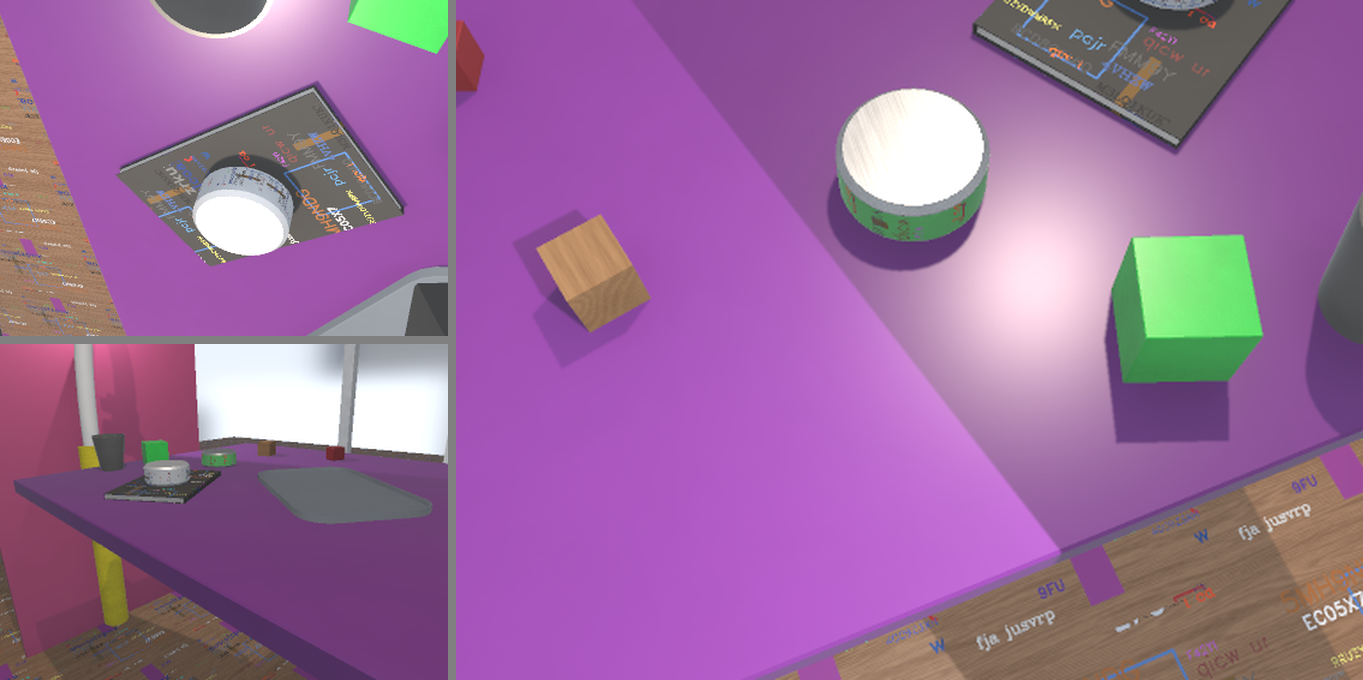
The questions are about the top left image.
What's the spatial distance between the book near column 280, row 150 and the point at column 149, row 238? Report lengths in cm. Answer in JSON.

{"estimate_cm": 21.2}

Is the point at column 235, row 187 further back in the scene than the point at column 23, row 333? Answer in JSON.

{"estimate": false}

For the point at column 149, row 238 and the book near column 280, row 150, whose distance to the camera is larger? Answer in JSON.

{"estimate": "point at column 149, row 238"}

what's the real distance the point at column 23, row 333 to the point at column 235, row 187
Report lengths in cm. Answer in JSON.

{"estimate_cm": 219.0}

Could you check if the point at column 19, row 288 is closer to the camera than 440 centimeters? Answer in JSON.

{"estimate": true}

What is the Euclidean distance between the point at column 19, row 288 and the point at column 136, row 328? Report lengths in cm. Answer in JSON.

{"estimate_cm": 153.2}

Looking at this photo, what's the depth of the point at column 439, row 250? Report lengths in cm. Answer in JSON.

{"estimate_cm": 54.1}

